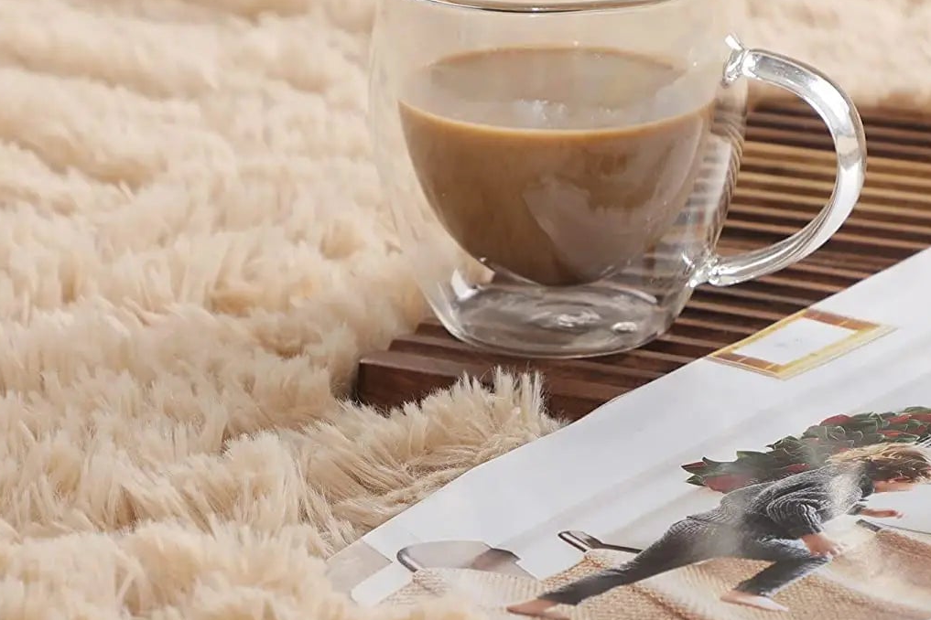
> In this image, is the brown coffee @ (554, 156) narrower than 14 centimeters? Answer yes or no.
yes
> How much jaw opening does the glass mug handle require? I need it in cm. Leave out the unit.
3.9
> Estimate how far the clear glass mug @ (576, 132) lies from the brown coffee @ (554, 156) in the physical scene. I need it in cm. Leave out the unit.
0.7
